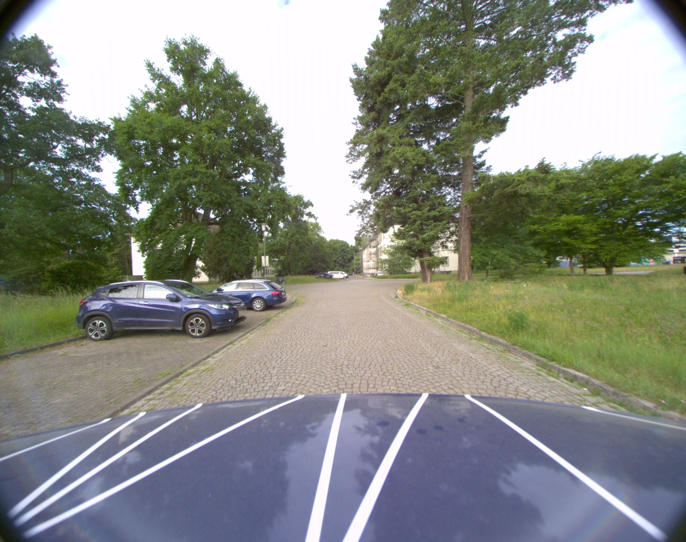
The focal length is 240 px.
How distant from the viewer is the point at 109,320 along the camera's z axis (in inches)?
249

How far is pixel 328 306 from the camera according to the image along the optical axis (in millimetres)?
12612

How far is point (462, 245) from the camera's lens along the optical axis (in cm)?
1796

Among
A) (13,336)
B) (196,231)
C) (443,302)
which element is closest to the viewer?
(13,336)

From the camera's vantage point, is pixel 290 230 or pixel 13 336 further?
pixel 290 230

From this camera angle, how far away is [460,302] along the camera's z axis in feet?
29.5

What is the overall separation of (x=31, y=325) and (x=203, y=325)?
455 centimetres

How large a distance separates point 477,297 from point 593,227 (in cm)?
1989

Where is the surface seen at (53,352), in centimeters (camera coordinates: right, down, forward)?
(-721, 196, 597)

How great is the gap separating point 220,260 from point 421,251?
122ft

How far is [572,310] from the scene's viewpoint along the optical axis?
22.7ft

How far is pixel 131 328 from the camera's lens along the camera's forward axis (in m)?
6.35

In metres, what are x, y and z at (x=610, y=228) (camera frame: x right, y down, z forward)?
(27.36, -4.62, 24.80)

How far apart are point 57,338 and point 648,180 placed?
35012mm

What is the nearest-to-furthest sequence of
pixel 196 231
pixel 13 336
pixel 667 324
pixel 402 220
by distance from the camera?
pixel 667 324 → pixel 13 336 → pixel 402 220 → pixel 196 231

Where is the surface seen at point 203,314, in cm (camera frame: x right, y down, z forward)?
(-376, 107, 643)

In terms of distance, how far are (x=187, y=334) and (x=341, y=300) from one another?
9.59 metres

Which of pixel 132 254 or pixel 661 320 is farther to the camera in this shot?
pixel 132 254

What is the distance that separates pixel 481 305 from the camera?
27.5 ft

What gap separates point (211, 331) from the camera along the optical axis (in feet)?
21.1

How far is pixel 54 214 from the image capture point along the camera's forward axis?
1546cm

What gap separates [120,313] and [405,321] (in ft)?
26.9

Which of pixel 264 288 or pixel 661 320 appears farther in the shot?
pixel 264 288
